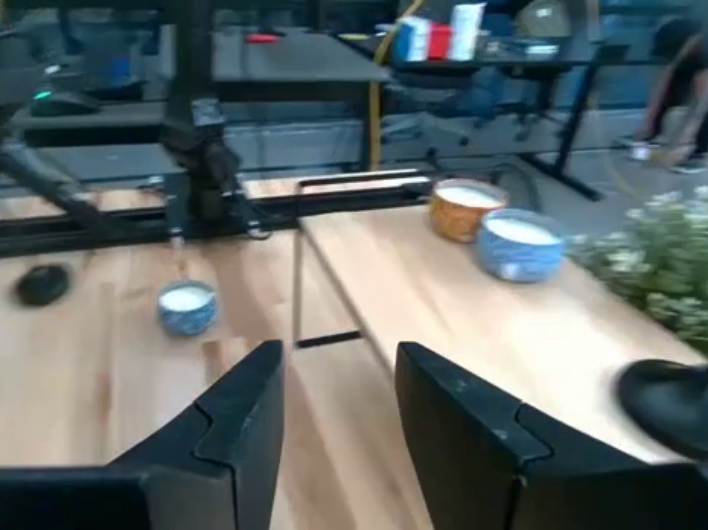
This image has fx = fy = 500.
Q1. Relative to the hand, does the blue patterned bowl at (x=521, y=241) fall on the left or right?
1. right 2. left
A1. 1.

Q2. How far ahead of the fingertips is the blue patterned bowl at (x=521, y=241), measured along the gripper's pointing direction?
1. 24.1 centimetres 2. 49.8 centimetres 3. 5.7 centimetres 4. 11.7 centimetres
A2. 1.

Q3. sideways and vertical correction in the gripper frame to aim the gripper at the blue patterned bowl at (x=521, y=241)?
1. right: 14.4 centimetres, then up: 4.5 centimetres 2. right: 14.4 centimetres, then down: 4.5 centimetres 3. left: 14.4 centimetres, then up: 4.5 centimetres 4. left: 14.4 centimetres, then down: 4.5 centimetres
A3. 2.

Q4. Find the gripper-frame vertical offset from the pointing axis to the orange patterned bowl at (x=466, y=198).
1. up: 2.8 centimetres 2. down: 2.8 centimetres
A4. 2.

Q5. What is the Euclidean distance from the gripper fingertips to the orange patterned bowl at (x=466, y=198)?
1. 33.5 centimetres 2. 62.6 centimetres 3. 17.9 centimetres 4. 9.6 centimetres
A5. 1.

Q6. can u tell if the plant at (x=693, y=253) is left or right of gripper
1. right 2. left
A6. 1.

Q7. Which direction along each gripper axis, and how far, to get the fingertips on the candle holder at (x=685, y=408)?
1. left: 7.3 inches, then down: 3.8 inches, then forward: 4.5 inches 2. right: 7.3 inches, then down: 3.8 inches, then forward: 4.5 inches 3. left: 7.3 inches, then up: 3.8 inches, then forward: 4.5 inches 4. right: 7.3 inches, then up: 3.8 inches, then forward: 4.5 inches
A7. 2.

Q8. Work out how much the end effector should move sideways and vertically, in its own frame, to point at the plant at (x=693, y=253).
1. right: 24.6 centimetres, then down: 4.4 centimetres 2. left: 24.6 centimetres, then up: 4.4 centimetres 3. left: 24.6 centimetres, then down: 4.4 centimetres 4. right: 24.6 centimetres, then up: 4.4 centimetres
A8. 1.

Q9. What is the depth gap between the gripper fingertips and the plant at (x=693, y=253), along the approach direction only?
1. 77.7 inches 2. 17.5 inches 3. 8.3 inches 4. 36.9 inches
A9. 3.

